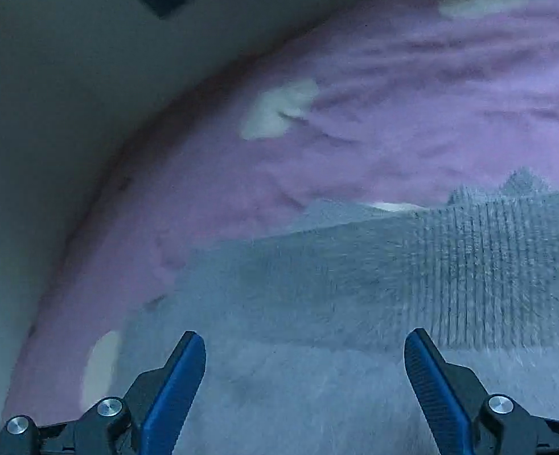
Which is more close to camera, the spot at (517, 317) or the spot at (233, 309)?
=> spot at (517, 317)
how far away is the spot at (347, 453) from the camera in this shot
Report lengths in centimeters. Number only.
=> 12.1
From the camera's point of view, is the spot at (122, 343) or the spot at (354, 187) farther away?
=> spot at (122, 343)
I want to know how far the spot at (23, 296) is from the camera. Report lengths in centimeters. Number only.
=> 69.3
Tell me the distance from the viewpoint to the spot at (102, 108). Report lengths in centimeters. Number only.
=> 84.9
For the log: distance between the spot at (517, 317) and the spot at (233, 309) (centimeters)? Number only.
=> 16.4
